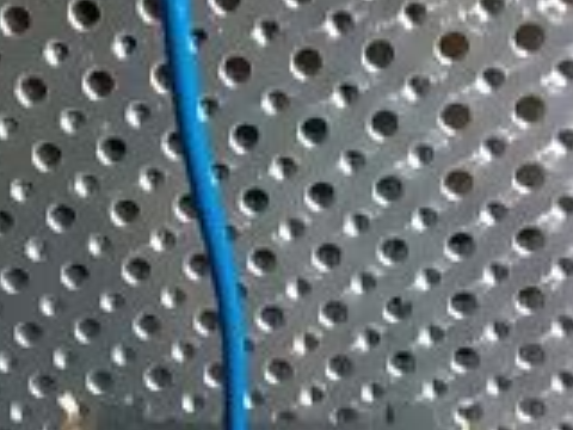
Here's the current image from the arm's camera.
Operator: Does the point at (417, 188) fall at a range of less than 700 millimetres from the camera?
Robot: yes
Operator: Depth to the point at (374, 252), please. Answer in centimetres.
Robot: 32.8 centimetres
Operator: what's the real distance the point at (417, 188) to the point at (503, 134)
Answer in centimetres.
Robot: 2.8 centimetres
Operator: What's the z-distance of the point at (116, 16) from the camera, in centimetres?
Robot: 30.6 centimetres
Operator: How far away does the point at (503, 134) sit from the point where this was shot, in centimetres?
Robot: 31.2 centimetres
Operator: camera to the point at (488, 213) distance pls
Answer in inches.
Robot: 12.8 inches
